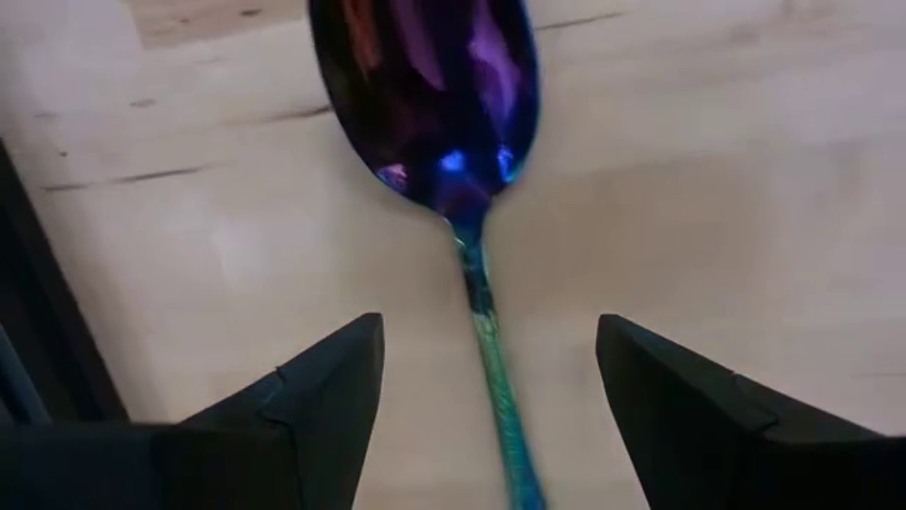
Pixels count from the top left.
<question>Work out how far left or right the iridescent spoon is from the claw.</question>
<answer>1.6 centimetres left</answer>
<question>how far till the fingertips are even with the iridescent spoon</question>
<answer>1.3 centimetres</answer>
<question>on the wrist cam picture how far up or down is the iridescent spoon from where the fingers aim
(A) 6.1 centimetres up (B) 6.1 centimetres down</question>
<answer>A</answer>
